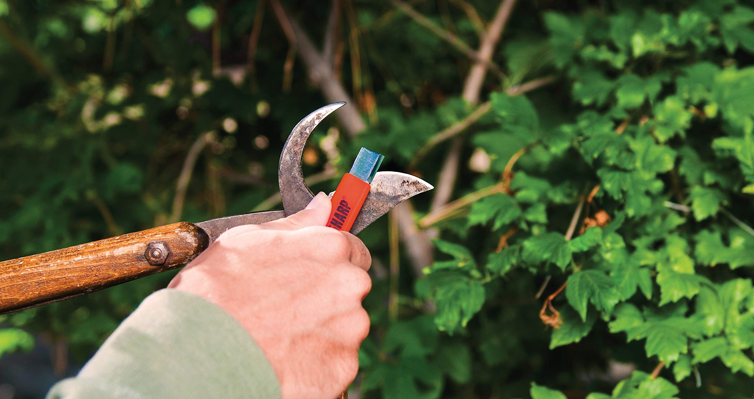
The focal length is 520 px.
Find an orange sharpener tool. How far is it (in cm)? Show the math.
Position in the image: (353, 190)
Edge pixels: (335, 228), (372, 151)
Apparent span = √((372 − 335)² + (228 − 151)²) = 85 px
Physical span ≈ 4.4 cm
Distance from the camera = focal length × physical span / apparent span = 520 × 4.4 / 85 = 26.9 cm
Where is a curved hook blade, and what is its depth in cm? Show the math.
Position in the image: (292, 161)
Edge pixels: (285, 213), (314, 112)
Apparent span = √((314 − 285)² + (213 − 112)²) = 105 px
Physical span ≈ 5.5 cm
Distance from the camera = focal length × physical span / apparent span = 520 × 5.5 / 105 = 27.2 cm
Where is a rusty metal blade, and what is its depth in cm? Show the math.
Position in the image: (370, 210)
Edge pixels: (196, 224), (431, 185)
Apparent span = √((431 − 196)² + (224 − 185)²) = 238 px
Physical span ≈ 12.5 cm
Distance from the camera = focal length × physical span / apparent span = 520 × 12.5 / 238 = 27.3 cm
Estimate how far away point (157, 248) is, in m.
0.247
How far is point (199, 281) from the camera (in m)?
0.217
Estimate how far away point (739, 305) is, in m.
0.293
